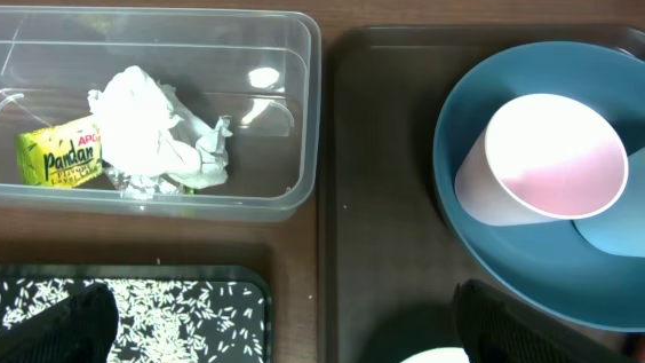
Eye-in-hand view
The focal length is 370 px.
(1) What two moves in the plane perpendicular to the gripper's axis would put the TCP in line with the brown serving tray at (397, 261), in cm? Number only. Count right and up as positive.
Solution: (8.8, -11.3)
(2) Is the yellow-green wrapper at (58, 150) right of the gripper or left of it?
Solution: left
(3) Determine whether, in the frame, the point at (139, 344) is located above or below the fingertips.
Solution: below
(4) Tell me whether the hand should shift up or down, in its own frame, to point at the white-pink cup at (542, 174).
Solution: down
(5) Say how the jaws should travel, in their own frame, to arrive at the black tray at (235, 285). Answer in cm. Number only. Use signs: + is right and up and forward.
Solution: (-3.5, -13.0, 14.3)
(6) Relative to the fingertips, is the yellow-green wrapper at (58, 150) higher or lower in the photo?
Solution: higher
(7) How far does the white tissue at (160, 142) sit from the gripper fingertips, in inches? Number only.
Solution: 7.3
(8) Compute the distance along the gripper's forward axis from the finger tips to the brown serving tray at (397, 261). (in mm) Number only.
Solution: 151
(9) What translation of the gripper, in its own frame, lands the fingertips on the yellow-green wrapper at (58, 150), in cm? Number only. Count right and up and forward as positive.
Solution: (-18.6, -4.9, 21.2)
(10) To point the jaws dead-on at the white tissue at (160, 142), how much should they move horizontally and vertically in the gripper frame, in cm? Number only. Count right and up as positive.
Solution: (-8.2, -2.2)
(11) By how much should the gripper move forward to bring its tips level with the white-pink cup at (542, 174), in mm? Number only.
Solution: 162
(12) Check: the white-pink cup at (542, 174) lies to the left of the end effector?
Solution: no
